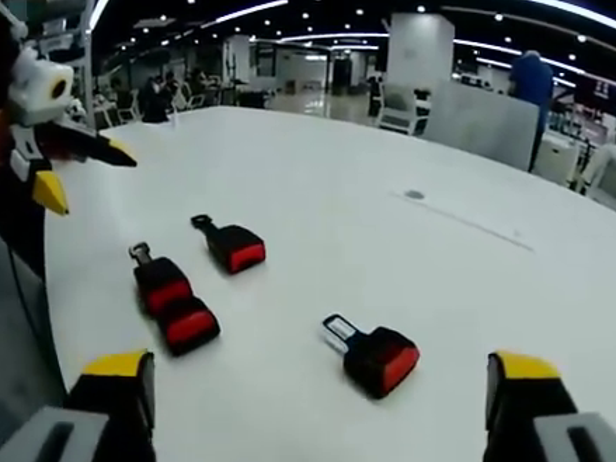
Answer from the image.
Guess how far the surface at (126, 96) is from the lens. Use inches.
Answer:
approx. 155.0 in
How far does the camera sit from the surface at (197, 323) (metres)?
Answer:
approx. 0.230 m
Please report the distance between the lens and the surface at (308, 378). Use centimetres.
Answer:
approx. 21.6 cm
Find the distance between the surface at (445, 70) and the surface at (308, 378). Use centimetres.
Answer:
approx. 603.9 cm
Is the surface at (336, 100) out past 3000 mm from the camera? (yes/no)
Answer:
yes
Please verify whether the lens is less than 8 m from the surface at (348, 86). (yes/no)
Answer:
yes
